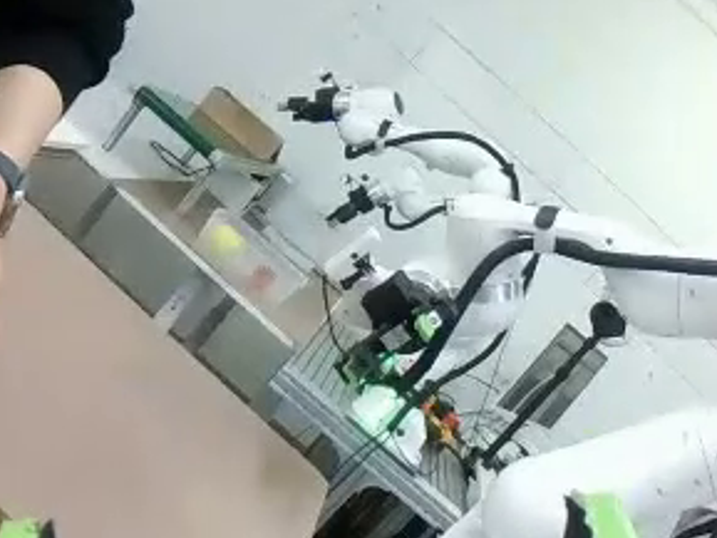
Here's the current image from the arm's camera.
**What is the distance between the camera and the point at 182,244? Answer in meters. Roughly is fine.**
2.02 meters.

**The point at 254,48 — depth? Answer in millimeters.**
3582 millimeters.

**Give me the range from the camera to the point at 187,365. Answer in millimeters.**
1120 millimeters.

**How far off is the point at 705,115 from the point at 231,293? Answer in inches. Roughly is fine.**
91 inches.

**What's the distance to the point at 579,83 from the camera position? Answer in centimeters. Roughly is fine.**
346 centimeters.

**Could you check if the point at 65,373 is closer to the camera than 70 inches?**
Yes.

